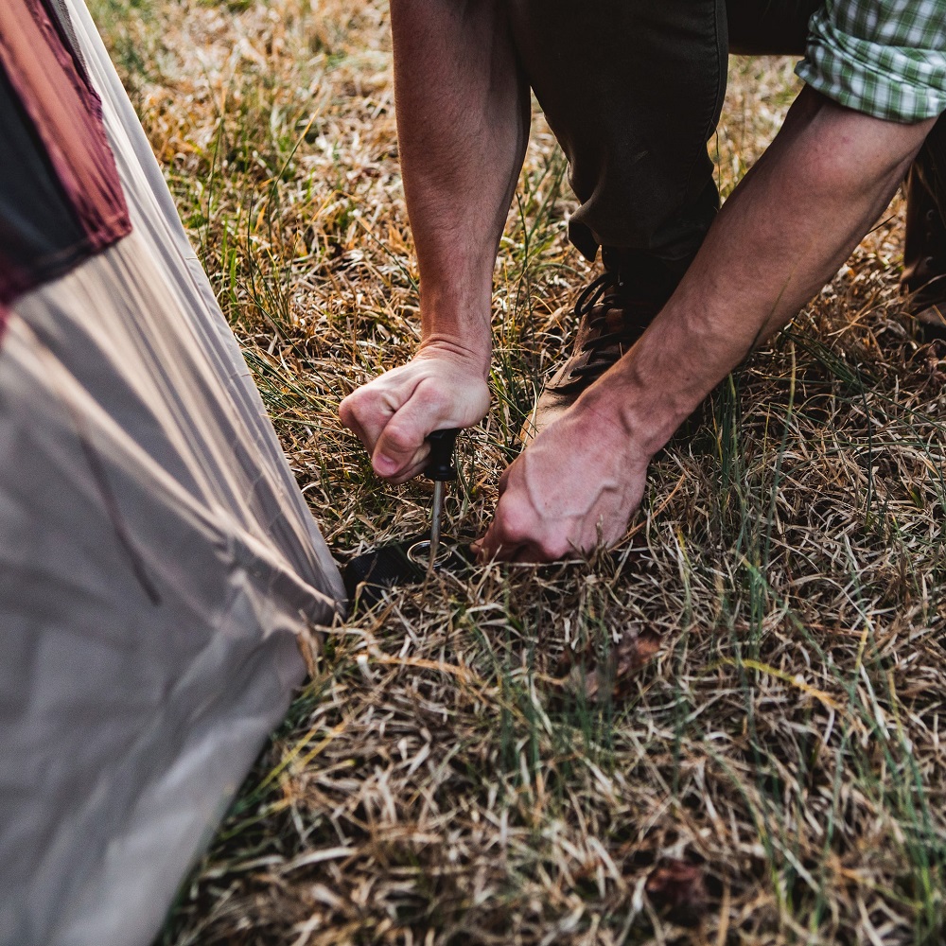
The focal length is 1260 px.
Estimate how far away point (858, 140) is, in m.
0.863
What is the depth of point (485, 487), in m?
1.003
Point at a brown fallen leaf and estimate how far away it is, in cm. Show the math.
Location: (614, 666)
Edges: (574, 692), (659, 637)
Span in the image = √((659 − 574)² + (692 − 637)²) = 101 px
Actual span ≈ 7.0 cm
Depth = focal length × actual span / span in the image = 1260 × 7.0 / 101 = 87.3 cm
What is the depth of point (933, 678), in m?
0.861
